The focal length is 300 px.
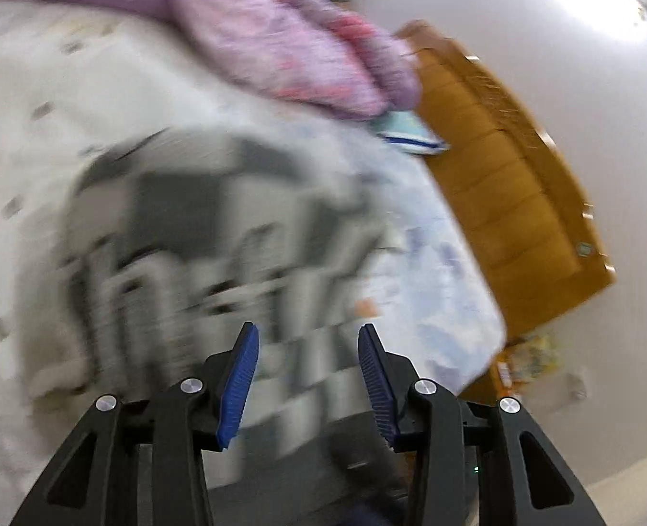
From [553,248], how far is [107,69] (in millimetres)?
1318

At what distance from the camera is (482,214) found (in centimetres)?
104.5

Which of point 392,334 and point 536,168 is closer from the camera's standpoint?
point 392,334

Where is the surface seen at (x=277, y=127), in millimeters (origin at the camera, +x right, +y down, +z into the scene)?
(-90, -271, 536)

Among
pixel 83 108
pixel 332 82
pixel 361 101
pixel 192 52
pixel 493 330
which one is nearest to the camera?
pixel 83 108

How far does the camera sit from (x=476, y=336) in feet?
2.48

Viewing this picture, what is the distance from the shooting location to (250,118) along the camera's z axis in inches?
18.65

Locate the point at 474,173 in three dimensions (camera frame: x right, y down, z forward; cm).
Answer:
(64.0, -36.9, 107.1)

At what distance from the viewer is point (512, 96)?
97.3 centimetres

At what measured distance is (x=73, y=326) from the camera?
4.90 inches

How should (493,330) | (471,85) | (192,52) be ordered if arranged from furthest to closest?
(471,85) → (493,330) → (192,52)

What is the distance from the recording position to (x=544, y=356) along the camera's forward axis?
0.89 meters

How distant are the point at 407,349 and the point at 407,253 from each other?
251 mm

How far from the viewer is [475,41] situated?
114.7 cm

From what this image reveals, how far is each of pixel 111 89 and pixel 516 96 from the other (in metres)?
1.58

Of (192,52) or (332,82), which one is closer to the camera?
(192,52)

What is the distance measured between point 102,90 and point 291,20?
597 mm

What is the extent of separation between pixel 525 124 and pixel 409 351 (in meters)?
1.14

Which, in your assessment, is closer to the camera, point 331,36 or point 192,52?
point 192,52

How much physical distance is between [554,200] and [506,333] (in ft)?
1.83

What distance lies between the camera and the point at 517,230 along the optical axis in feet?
3.12

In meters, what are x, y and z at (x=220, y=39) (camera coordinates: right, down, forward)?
(-0.207, -0.459, 0.442)

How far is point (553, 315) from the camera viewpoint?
0.83 meters
